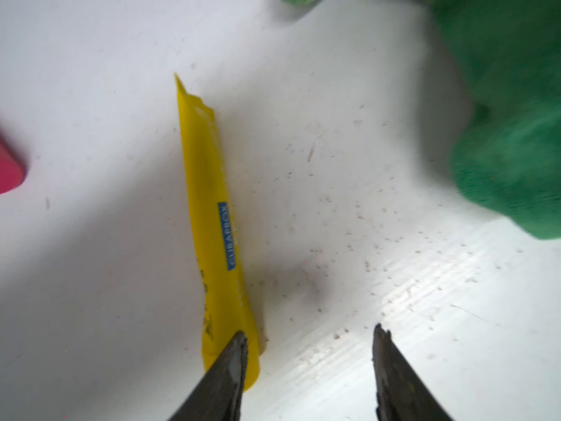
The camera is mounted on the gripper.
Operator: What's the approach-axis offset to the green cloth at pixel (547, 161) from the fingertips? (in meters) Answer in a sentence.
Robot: It's 0.015 m.
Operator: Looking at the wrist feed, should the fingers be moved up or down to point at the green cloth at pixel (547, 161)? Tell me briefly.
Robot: Up, in the image.
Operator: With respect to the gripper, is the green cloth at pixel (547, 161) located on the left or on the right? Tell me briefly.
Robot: right
